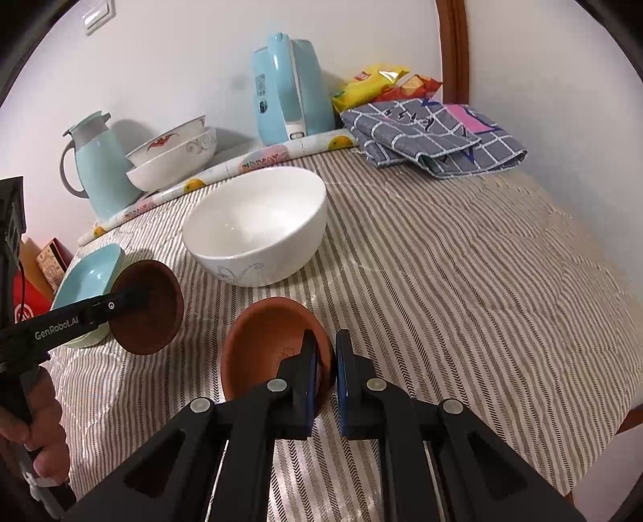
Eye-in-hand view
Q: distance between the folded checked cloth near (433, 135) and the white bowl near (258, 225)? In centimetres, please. 27 cm
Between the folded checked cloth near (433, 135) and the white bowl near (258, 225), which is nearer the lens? the white bowl
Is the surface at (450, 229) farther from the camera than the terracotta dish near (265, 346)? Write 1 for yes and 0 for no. 1
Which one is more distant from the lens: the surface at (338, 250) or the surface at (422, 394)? the surface at (338, 250)
